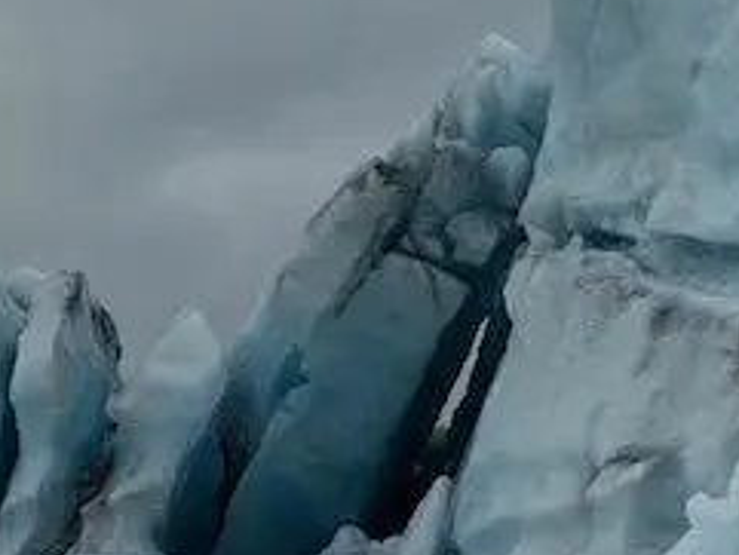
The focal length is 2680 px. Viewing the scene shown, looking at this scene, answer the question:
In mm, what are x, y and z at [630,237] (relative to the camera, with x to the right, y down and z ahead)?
(2029, -315, 20877)

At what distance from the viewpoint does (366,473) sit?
24190 millimetres

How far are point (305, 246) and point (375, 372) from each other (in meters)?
1.36

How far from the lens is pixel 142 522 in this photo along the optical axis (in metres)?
21.6

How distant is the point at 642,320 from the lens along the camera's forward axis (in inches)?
783

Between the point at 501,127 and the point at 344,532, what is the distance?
4082 millimetres

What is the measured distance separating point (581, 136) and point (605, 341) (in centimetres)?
217

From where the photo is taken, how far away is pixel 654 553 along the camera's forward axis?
1901 cm

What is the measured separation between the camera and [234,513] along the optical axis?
2400 centimetres

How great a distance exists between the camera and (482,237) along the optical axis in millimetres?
23270

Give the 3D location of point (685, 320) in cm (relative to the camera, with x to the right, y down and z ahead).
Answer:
(233, 31, 1971)

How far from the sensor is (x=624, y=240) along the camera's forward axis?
69.0 ft

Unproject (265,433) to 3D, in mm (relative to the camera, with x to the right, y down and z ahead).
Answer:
(-904, 1367, 23605)

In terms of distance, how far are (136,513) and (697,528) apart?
8.96 m

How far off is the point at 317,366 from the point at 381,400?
806 mm

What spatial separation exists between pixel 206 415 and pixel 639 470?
4421 millimetres

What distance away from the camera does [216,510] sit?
2445 centimetres

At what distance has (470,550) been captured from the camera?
20.5 metres
